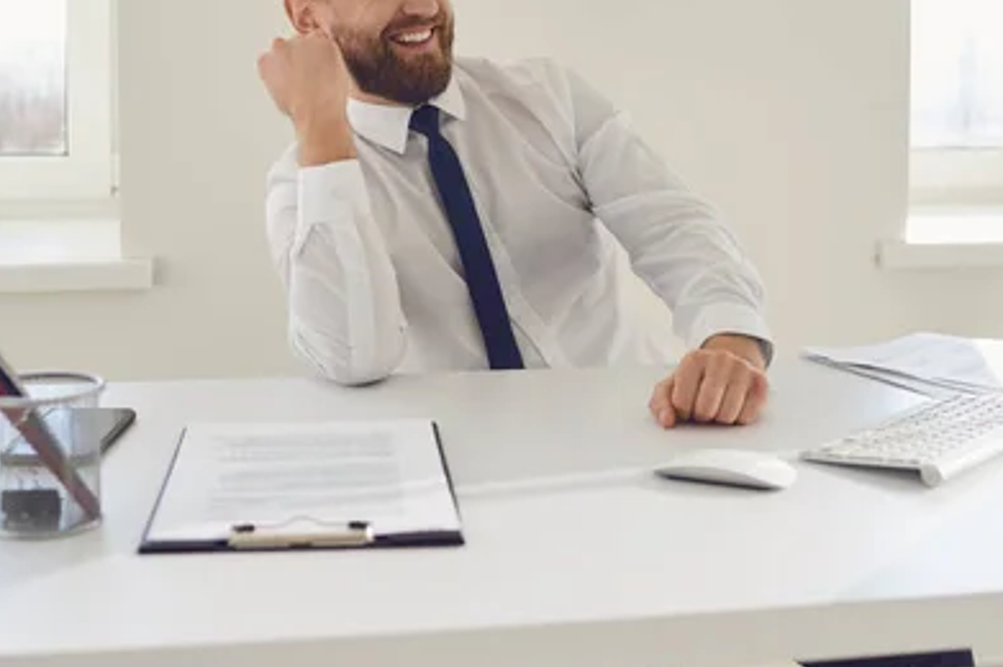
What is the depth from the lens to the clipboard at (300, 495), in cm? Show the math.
Opposite edges: (155, 497), (455, 491)
Actual span parallel to the image plane ≈ 22.3 cm
Span in pixels = √((455 − 155)² + (497 − 491)²) = 300 px
Focal length ≈ 1530 px
Depth = focal length × actual span / span in pixels = 1530 × 22.3 / 300 = 113.7 cm
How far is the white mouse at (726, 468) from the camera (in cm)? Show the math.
Opposite edges: (654, 468), (793, 483)
Actual span parallel to the image plane ≈ 10.8 cm
Span in pixels = √((793 − 654)² + (483 − 468)²) = 140 px
Depth = focal length × actual span / span in pixels = 1530 × 10.8 / 140 = 118.0 cm
